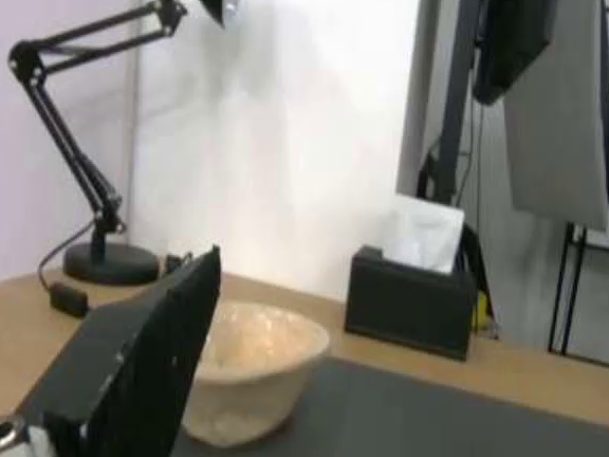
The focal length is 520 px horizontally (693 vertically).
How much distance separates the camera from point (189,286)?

4.5 in

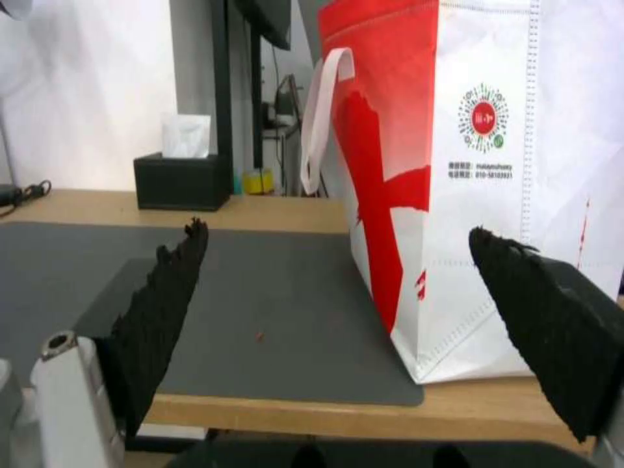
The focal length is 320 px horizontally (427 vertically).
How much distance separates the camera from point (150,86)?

35.0 in

